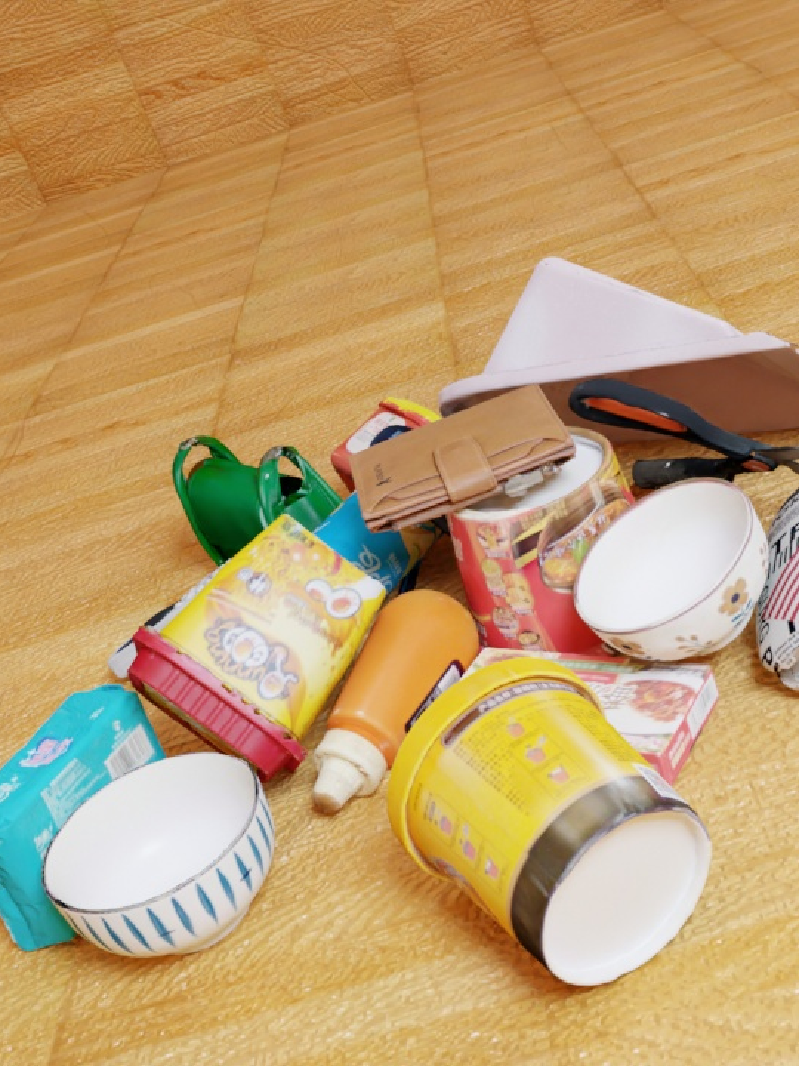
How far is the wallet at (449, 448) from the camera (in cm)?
82.4
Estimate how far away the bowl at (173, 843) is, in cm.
71.0
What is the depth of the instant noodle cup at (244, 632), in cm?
78.6
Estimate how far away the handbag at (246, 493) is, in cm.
99.9
